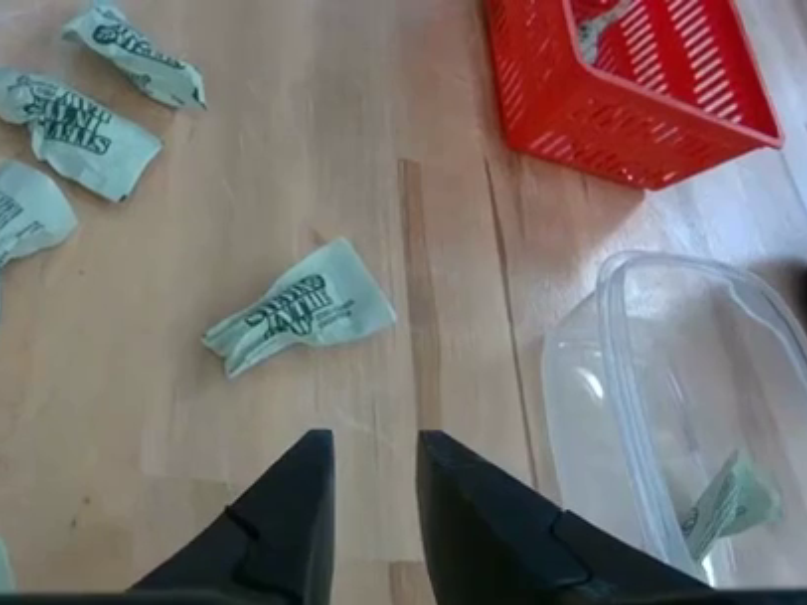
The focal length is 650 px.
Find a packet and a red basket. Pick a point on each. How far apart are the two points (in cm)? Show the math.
Packet: at (324, 307), depth ≈ 20.4 cm
Red basket: at (652, 116), depth ≈ 25.7 cm
Offset across the image ≈ 15.3 cm
Depth offset = 25.7 - 20.4 = 5.3 cm
Distance = √(offset across the image² + depth offset²) = √(15.3² + 5.3²) = 16.2 cm
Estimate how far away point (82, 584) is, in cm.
15.8
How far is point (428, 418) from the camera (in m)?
0.216
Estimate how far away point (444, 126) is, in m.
0.277
